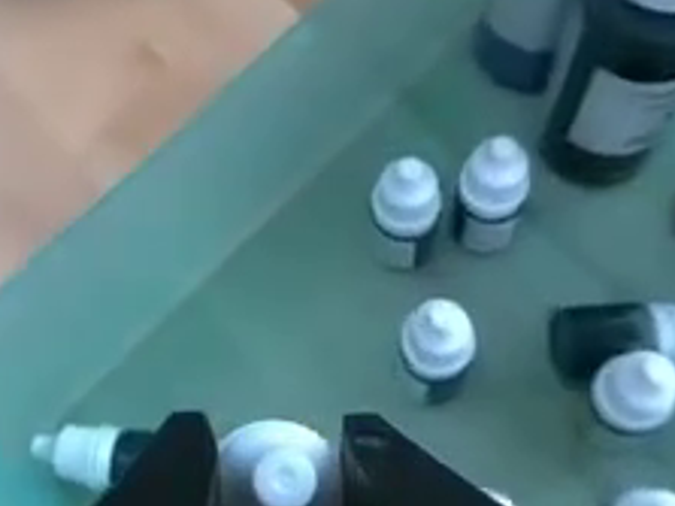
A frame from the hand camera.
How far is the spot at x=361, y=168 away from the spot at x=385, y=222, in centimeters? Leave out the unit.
4.4

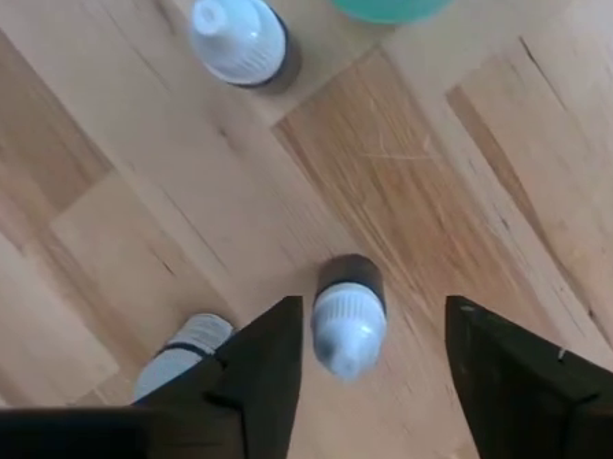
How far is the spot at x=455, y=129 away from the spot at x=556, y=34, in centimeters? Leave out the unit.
3.4

